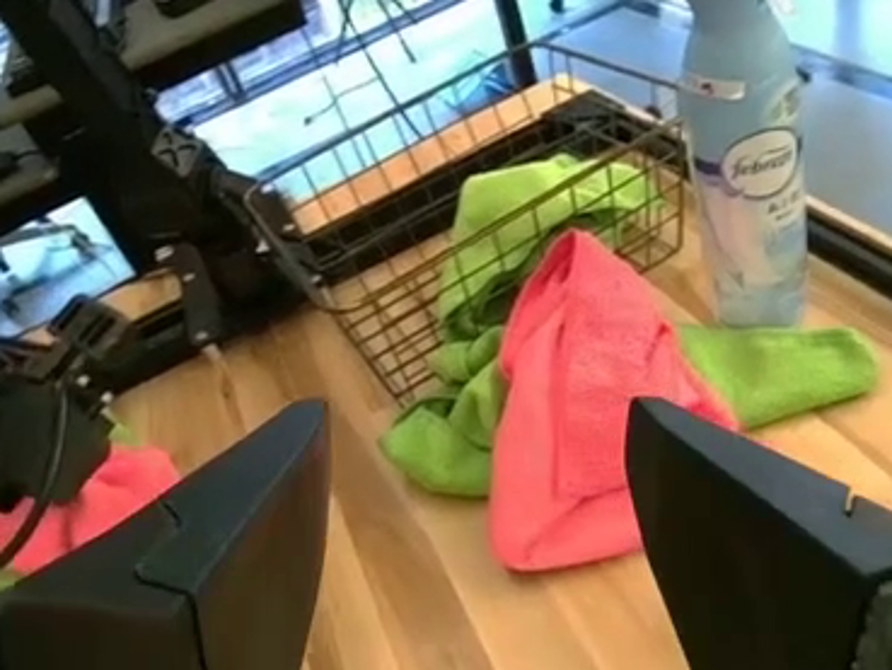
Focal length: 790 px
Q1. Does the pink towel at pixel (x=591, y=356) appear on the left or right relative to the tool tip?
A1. Right.

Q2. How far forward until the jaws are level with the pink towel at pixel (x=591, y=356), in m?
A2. 0.300 m.

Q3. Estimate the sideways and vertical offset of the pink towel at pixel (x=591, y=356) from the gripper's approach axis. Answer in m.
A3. Right 0.085 m / down 0.129 m.

